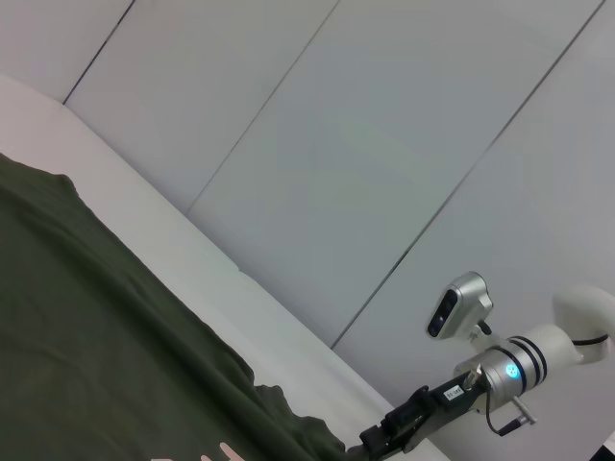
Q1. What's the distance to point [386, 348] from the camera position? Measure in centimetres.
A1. Maybe 93.5cm.

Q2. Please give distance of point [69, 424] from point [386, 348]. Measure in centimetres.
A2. Looks like 64.8cm.

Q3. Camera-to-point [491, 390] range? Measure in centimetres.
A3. Approximately 58.8cm.

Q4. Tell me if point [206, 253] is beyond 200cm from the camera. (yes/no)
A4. No.

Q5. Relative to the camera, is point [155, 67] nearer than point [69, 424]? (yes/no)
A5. No.

